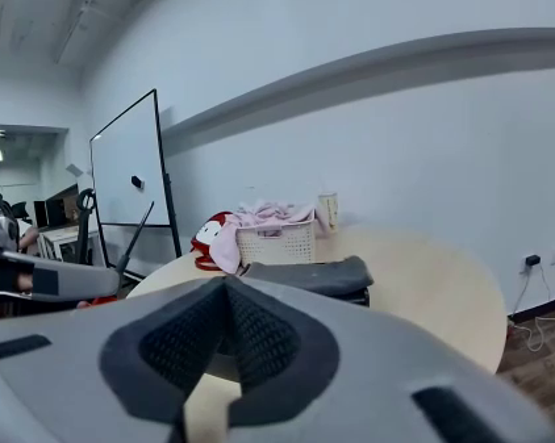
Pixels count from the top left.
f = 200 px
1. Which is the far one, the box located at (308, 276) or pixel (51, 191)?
pixel (51, 191)
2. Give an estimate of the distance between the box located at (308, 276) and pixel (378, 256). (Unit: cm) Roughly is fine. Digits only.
31
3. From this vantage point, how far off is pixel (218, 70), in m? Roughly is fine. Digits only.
0.88
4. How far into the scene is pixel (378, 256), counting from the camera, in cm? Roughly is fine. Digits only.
59
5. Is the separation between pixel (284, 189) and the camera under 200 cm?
Yes.
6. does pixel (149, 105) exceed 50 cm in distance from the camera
Yes.
